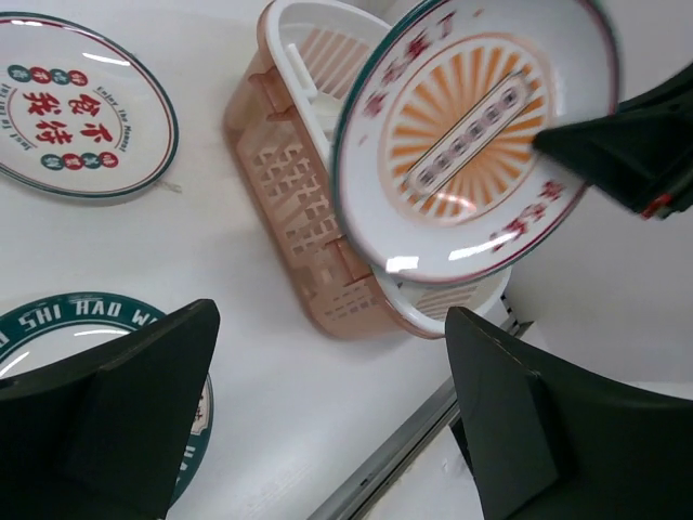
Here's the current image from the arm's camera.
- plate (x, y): (476, 134)
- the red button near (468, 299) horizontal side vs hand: not in the image
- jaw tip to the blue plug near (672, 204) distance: blue plug not found
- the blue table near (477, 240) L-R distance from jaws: no blue table visible
